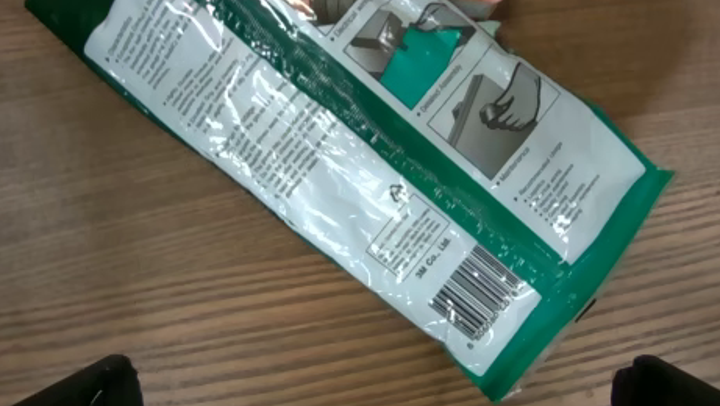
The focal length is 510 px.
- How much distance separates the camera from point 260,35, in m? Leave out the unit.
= 0.216
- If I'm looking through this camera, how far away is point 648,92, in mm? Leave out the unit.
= 278
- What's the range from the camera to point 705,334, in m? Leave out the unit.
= 0.274
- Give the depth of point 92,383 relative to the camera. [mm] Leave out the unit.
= 84
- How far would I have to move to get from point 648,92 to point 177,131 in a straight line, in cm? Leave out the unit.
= 25.2
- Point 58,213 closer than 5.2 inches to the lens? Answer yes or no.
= no
